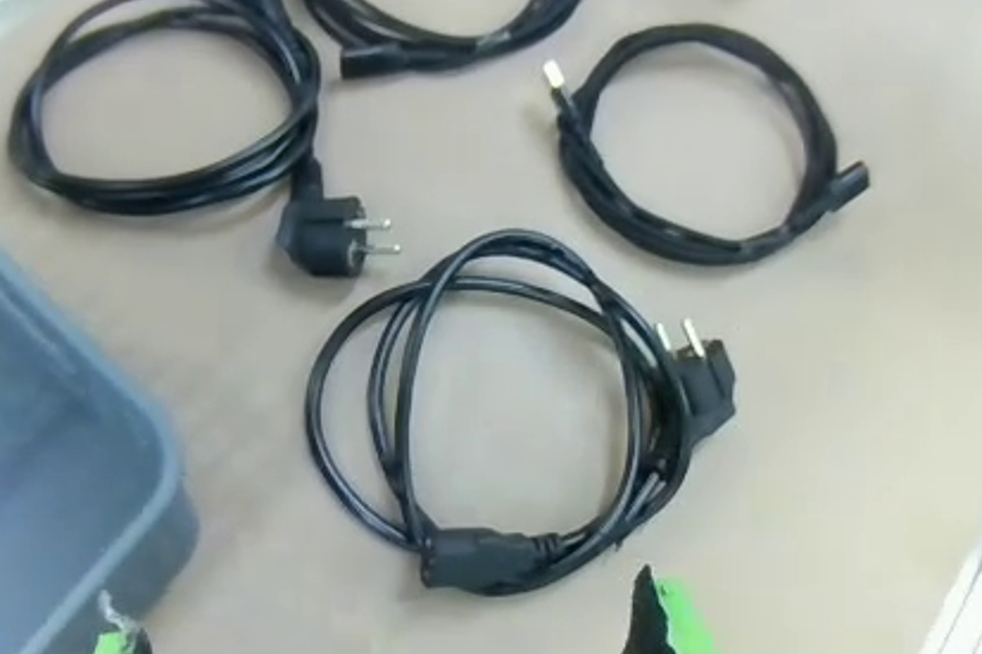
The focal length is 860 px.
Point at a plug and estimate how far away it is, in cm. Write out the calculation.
Position in the image: (322, 234)
Endpoints: (302, 267), (358, 200)
Size in pixels = √((358 − 302)² + (267 − 200)²) = 87 px
Physical size ≈ 4.0 cm
Depth = focal length × physical size / size in pixels = 860 × 4.0 / 87 = 39.5 cm
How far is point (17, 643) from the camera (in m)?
0.34
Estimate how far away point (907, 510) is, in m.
0.40
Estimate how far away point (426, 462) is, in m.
0.38
